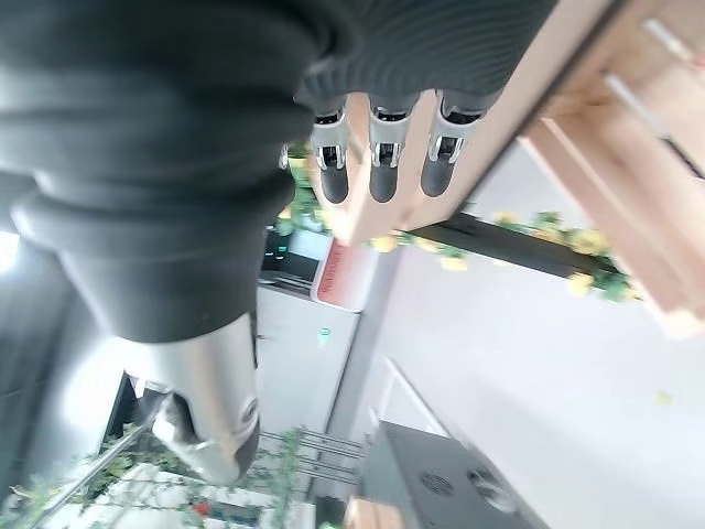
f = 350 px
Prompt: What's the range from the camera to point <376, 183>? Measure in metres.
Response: 0.208 metres.

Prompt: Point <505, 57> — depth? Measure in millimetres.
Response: 82 millimetres.

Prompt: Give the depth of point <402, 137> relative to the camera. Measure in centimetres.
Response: 17.3 centimetres.

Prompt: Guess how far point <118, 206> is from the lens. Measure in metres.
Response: 0.054 metres.

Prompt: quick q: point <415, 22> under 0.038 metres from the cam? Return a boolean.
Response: False

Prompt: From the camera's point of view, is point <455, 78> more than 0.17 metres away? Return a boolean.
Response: False

